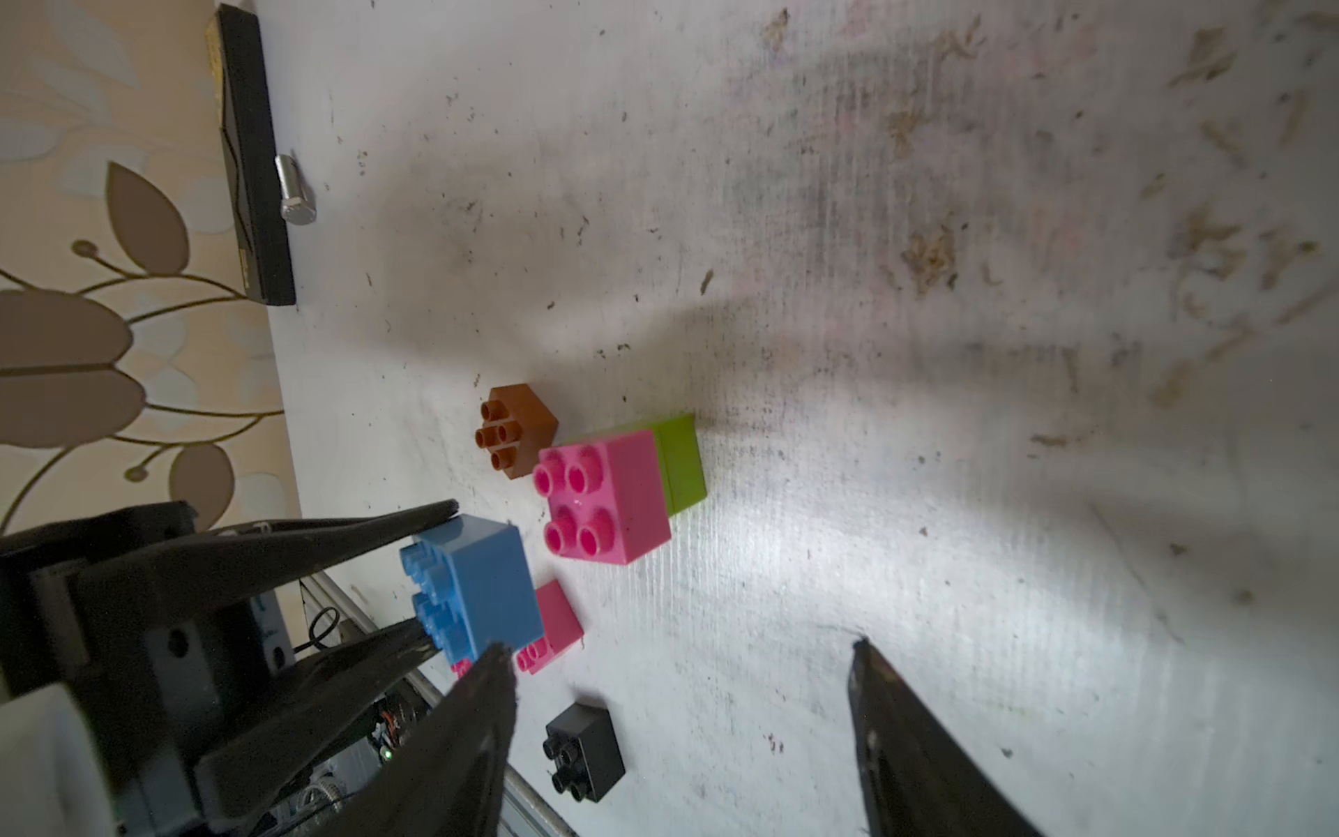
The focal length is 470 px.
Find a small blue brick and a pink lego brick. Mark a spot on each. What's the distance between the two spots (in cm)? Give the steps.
Small blue brick: at (476, 605), depth: about 14.6 cm
Pink lego brick: at (602, 486), depth: about 12.6 cm
Gap across the image: about 5.7 cm
Depth gap = 14.6 - 12.6 = 2.0 cm
Total distance = sqrt(gap across the image^2 + depth gap^2) = sqrt(5.7^2 + 2.0^2) = 6.0 cm
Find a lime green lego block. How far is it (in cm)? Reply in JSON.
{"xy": [676, 431], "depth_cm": 16.5}
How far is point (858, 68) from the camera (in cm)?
12.3
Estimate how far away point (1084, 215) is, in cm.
10.1
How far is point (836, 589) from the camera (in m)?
0.15
